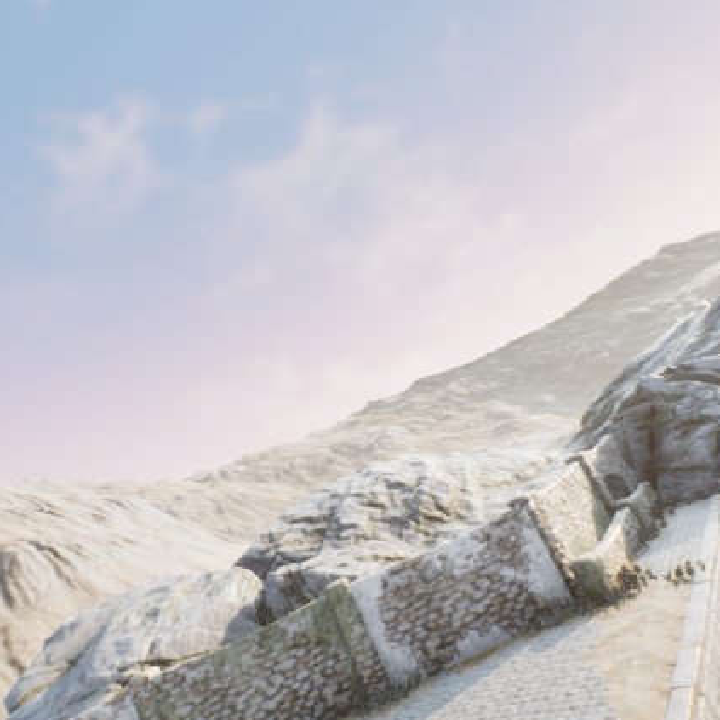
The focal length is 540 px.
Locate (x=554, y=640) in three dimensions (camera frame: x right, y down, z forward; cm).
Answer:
(472, 699, 1356)

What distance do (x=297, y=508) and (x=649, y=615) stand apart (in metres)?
19.0

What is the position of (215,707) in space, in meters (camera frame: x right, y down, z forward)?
(-4.14, 9.88, 14.79)

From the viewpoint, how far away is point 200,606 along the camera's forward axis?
18742mm

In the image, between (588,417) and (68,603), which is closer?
(588,417)

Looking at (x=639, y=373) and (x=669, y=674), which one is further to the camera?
(x=639, y=373)

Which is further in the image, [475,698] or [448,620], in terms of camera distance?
[448,620]

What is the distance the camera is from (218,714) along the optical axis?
48.4ft

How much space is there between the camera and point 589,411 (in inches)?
1370

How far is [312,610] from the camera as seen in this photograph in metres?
15.3

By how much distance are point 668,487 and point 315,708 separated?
1598 centimetres

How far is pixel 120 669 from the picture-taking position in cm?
1654

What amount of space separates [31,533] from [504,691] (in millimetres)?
49370

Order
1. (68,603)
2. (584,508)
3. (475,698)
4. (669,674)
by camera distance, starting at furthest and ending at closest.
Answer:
1. (68,603)
2. (584,508)
3. (475,698)
4. (669,674)

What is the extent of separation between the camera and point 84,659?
18.3 meters

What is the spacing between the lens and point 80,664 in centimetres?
1808

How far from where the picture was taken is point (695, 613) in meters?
11.5

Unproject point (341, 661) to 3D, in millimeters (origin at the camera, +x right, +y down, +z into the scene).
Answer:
(-581, 8503, 14958)

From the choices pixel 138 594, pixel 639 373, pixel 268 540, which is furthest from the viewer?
pixel 639 373

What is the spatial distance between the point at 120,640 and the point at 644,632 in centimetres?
1611

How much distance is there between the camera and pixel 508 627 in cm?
1501

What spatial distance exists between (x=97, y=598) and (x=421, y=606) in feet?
112

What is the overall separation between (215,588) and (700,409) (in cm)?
1915
